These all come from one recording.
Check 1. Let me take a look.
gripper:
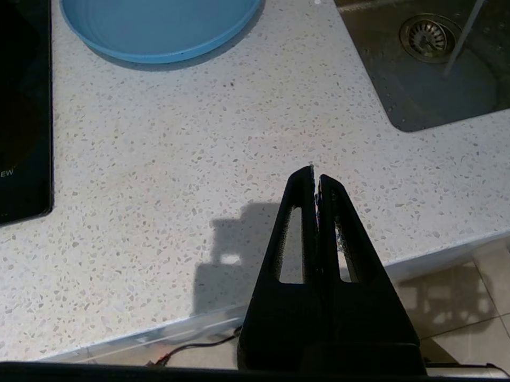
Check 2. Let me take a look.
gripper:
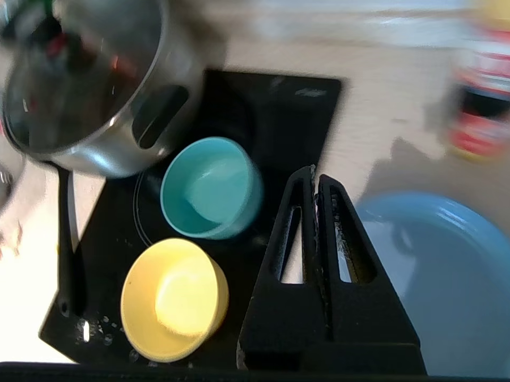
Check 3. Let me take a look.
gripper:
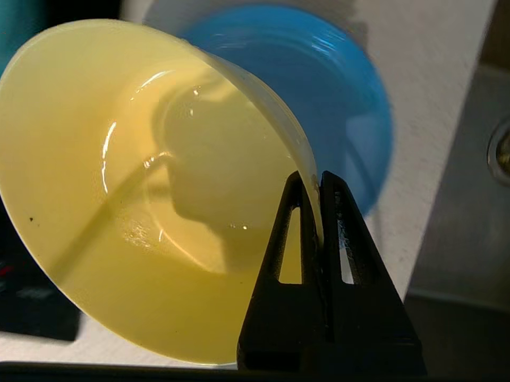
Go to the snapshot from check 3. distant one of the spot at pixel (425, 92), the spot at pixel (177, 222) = spot at pixel (425, 92)
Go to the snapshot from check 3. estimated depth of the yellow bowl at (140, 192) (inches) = 7.5
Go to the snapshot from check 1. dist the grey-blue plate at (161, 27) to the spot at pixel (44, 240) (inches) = 9.0
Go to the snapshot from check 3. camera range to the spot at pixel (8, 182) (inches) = 6.2
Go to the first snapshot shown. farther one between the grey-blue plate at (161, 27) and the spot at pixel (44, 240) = grey-blue plate at (161, 27)
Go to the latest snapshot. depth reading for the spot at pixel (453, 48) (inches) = 11.4
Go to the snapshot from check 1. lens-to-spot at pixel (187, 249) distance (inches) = 10.4
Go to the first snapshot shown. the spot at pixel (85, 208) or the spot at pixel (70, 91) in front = spot at pixel (85, 208)
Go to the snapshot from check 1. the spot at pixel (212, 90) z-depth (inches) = 12.6
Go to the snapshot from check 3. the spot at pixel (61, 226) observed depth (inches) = 6.9
